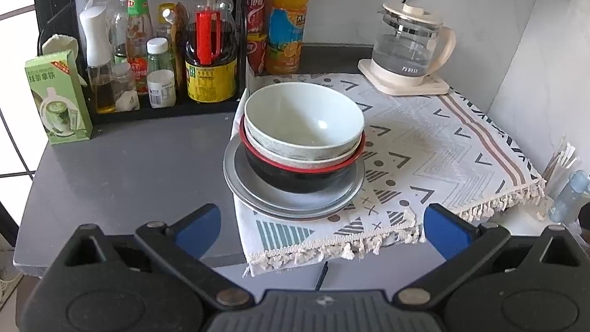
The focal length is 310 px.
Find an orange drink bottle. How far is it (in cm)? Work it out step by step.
Pixel: (290, 17)
Endpoints: (271, 11), (306, 16)
Size in the image = √((306 − 271)² + (16 − 11)²) = 35 px
Real size ≈ 7.9 cm
Distance from the camera = focal length × real size / size in the image = 310 × 7.9 / 35 = 70.0 cm
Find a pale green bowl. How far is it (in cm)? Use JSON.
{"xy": [304, 115], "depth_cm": 46.7}
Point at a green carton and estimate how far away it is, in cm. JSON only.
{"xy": [57, 100], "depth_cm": 38.8}
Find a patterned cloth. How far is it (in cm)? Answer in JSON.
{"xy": [431, 146], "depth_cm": 61.5}
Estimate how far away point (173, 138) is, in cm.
51.3
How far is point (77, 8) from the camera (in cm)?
49.9
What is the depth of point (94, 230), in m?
0.075
